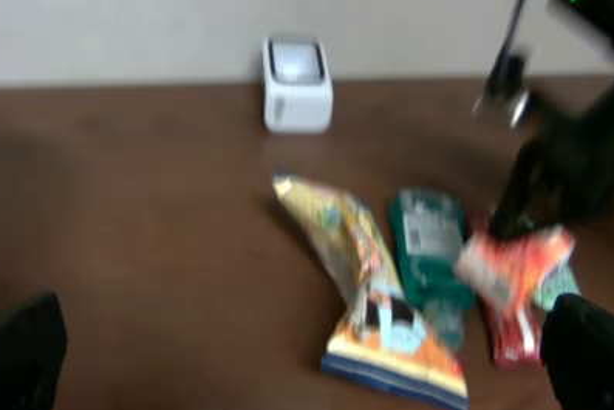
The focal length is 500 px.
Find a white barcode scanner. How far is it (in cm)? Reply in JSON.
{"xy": [294, 65], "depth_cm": 66.8}
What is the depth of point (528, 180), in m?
0.353
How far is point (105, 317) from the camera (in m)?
0.413
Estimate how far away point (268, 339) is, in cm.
41.5
